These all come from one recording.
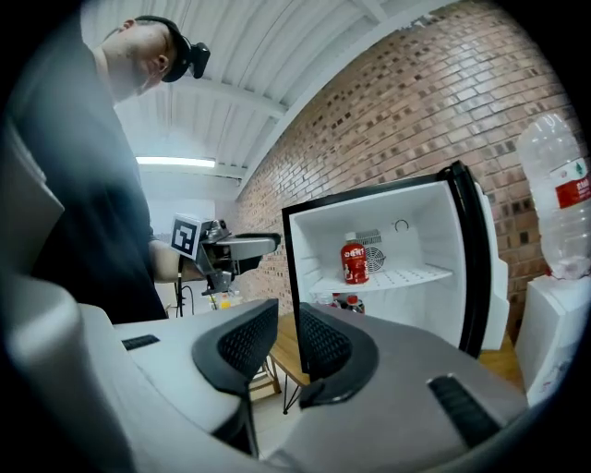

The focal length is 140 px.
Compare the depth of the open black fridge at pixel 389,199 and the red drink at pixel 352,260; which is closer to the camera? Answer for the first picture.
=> The open black fridge
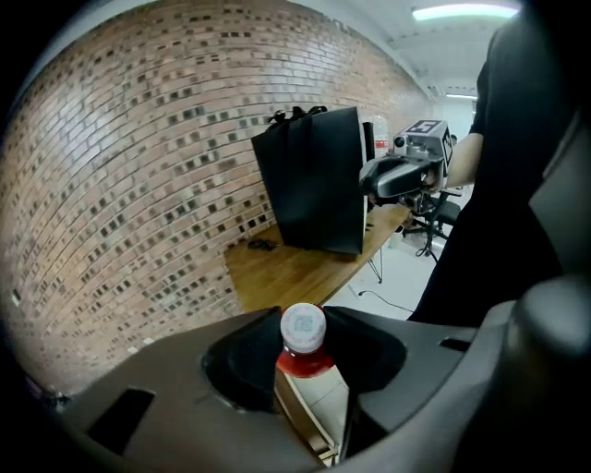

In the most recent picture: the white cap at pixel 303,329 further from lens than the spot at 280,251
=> No
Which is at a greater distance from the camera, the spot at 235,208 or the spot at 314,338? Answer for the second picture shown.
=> The spot at 235,208
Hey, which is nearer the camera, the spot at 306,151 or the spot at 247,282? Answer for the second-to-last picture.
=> The spot at 306,151
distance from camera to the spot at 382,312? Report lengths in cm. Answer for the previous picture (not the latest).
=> 39.3cm
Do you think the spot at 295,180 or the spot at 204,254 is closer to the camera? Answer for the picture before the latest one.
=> The spot at 204,254
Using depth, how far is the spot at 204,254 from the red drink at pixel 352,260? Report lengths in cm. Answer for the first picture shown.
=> 34.2cm
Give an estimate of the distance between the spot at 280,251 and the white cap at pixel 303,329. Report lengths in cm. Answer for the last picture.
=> 59.6cm
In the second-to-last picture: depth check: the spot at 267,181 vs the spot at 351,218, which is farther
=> The spot at 267,181
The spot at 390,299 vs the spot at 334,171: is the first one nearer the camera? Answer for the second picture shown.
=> No
